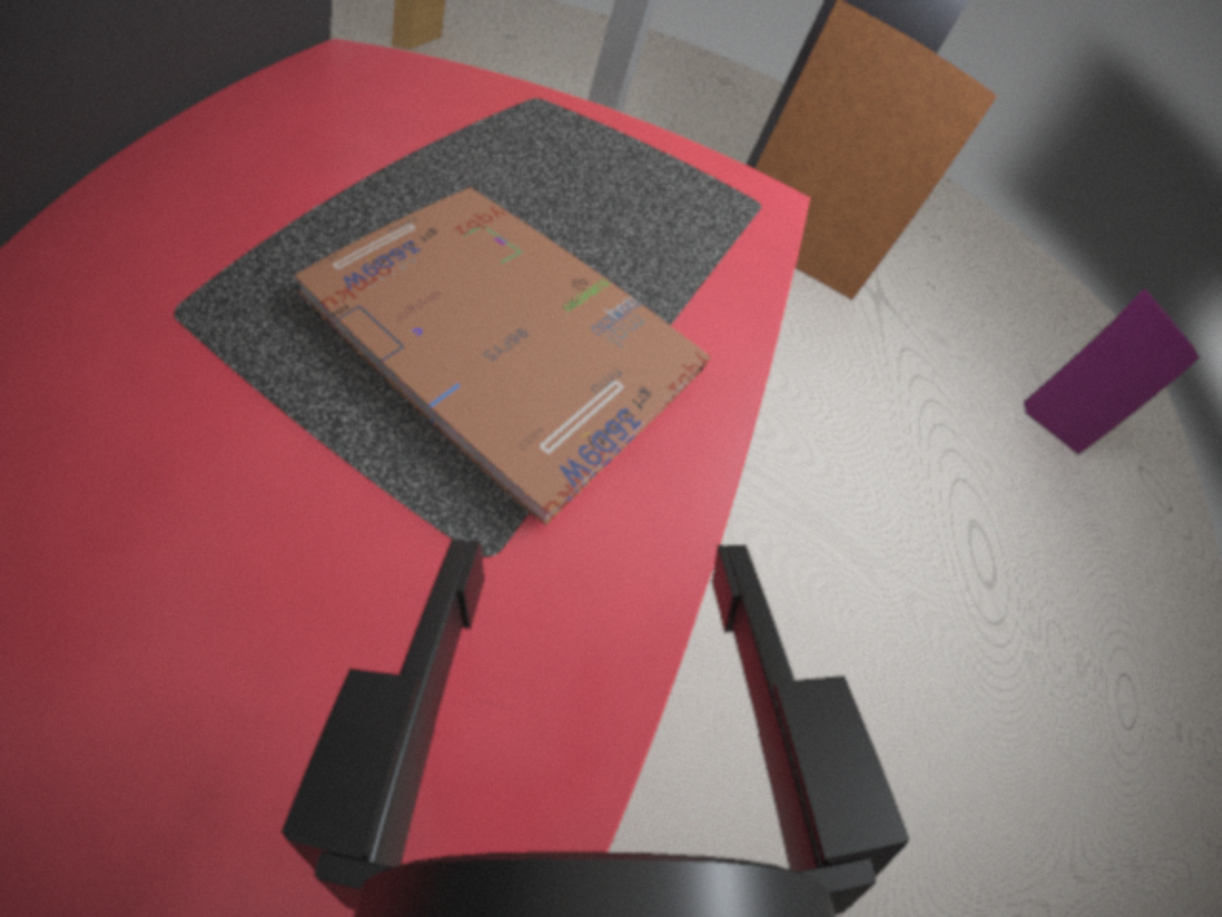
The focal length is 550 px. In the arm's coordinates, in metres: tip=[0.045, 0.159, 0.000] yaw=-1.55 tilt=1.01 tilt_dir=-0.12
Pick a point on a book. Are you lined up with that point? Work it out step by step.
Book: pixel (505, 344)
Going straight down, the gripper lands at: (555, 626)
Error right in the picture ≈ -0.041 m
Error up in the picture ≈ 0.150 m
Picture right, in the arm's axes = (cos(yaw), sin(yaw)) = (cos(-1.55), sin(-1.55)) = (0.021, -1.000)
Picture up, in the arm's axes = (-sin(yaw), cos(yaw)) = (1.000, 0.021)
Move = error right * picture right + error up * picture up = -0.041 * (0.021, -1.000) + 0.150 * (1.000, 0.021) = (0.149, 0.044) m
New position = tip + move = (0.045, 0.159) + (0.149, 0.044) = (0.194, 0.203) m
Distance to move = sqrt(0.149^2 + 0.044^2) = 0.155 m
Lined up (within 0.02 m)? 0.155 >= 0.02, so no
